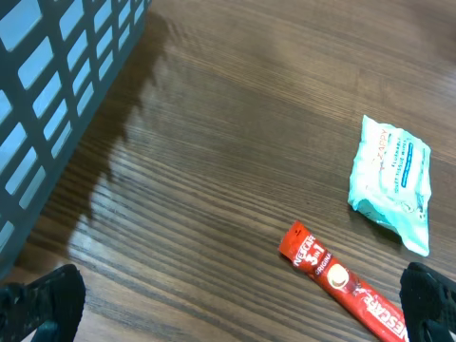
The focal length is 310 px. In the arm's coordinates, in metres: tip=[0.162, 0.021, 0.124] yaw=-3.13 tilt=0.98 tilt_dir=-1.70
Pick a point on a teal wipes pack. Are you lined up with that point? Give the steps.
Teal wipes pack: pixel (389, 191)
Spot straight below the gripper: (201, 314)
Error right in the picture: about 0.153 m
Error up in the picture: about 0.098 m
Picture right, in the arm's axes = (cos(yaw), sin(yaw)) = (cos(-3.13), sin(-3.13)) = (-1.000, -0.012)
Picture up, in the arm's axes = (-sin(yaw), cos(yaw)) = (0.012, -1.000)
Move = error right * picture right + error up * picture up = 0.153 * (-1.000, -0.012) + 0.098 * (0.012, -1.000) = (-0.152, -0.100) m
New position = tip + move = (0.162, 0.021) + (-0.152, -0.100) = (0.010, -0.079) m
Length of the move = sqrt((-0.152)^2 + (-0.100)^2) = 0.182 m
Lined up (within 0.02 m)? 0.182 >= 0.02, so no
